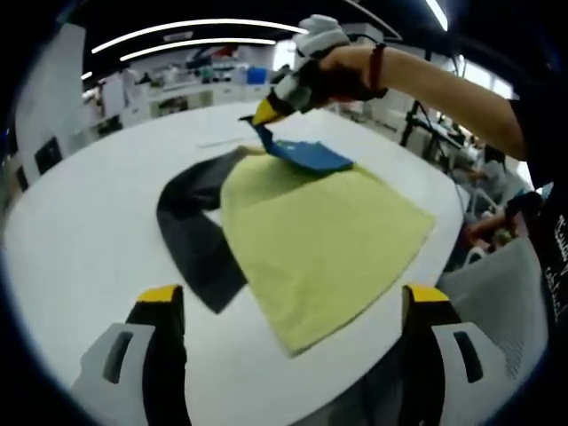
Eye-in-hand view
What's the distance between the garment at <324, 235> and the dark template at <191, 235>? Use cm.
Approximately 18.5 cm.
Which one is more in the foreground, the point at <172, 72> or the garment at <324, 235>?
The garment at <324, 235>.
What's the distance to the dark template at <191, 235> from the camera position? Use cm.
Approximately 22.6 cm.
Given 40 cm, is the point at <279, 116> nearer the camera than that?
Yes.
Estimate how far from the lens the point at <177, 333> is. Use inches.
Approximately 2.6 in.
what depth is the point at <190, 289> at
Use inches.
Approximately 7.1 in.
